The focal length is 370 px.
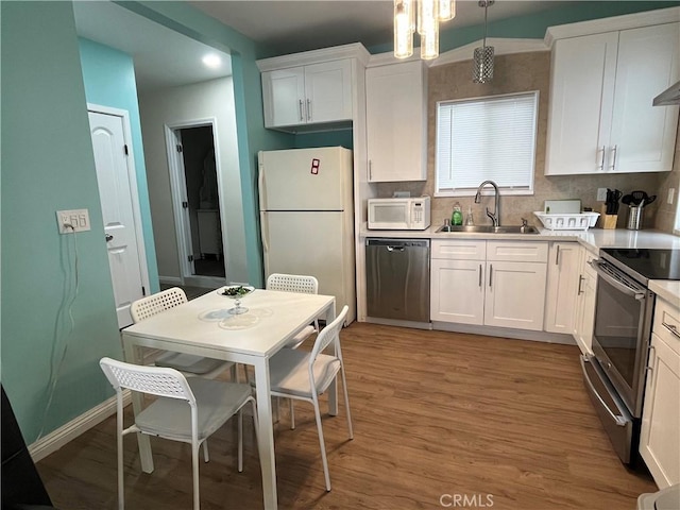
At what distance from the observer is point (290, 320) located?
1762mm

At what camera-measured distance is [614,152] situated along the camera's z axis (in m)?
2.87

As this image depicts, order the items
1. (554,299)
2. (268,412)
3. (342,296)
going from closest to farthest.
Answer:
(268,412) < (554,299) < (342,296)

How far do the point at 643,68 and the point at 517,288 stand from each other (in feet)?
6.06

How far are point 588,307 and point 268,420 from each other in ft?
7.48

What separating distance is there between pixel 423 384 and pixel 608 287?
126cm

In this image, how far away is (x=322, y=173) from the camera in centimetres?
333

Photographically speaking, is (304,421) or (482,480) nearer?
(482,480)

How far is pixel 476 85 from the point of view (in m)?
3.43

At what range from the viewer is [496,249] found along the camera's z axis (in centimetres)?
308

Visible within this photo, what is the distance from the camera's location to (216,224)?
6219 mm

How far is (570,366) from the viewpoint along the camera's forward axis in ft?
8.95

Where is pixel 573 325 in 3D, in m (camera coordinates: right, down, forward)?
(1.85, 0.56, 2.93)

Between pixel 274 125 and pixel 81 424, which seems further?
pixel 274 125

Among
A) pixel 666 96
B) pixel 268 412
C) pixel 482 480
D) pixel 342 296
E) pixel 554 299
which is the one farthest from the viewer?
pixel 342 296

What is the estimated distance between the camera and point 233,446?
79.0 inches

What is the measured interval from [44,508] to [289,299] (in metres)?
1.27

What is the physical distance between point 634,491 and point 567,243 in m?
1.72

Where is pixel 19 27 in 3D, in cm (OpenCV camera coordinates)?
(-155, -110, 179)

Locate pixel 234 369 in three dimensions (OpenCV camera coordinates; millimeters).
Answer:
(-621, 671, 2176)

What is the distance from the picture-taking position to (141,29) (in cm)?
301

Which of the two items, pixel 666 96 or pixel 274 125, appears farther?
pixel 274 125

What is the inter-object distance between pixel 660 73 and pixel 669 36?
248 millimetres
